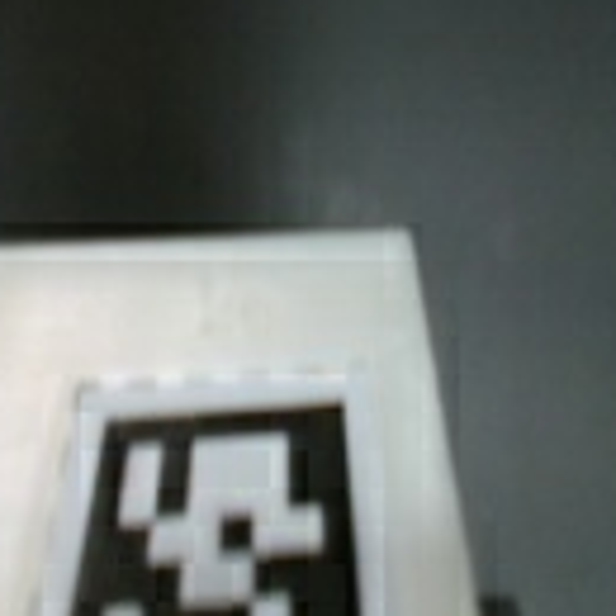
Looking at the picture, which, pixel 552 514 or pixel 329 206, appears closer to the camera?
pixel 329 206

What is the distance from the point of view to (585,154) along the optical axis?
148 millimetres

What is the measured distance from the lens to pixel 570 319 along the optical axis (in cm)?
15.9

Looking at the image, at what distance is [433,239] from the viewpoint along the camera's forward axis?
151mm

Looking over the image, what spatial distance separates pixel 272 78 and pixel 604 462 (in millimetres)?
92

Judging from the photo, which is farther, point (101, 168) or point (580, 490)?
point (580, 490)

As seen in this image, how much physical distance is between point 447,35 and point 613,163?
0.039 meters

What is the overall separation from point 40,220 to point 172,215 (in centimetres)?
2.4

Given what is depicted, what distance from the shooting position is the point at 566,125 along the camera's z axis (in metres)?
0.146

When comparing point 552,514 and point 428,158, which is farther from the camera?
point 552,514

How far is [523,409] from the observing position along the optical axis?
6.49 inches

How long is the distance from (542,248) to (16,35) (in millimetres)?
104

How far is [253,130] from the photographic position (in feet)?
0.460

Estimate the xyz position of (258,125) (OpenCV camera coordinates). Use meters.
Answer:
(-0.009, -0.019, 0.140)

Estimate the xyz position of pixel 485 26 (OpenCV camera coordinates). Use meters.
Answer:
(0.033, -0.030, 0.139)

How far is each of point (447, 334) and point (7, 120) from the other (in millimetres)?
89

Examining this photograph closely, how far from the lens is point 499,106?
14.4cm

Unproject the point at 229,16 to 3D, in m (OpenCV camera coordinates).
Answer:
(-0.014, -0.029, 0.133)

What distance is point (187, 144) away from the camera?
0.458ft

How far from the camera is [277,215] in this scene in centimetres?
14.5

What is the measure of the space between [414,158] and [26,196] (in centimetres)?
7.3
